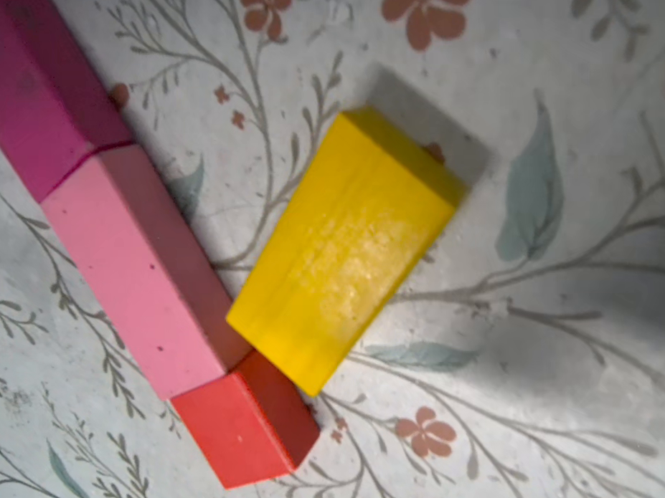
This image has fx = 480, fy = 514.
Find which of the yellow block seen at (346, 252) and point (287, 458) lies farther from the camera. Looks like point (287, 458).
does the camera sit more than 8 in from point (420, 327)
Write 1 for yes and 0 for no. 0
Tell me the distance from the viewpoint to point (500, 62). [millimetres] 89 mm.
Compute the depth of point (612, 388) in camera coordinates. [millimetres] Point (612, 388) sits about 98 mm away.
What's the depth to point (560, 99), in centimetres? That's 8.6 cm.
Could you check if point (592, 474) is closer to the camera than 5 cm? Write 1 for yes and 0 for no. 0
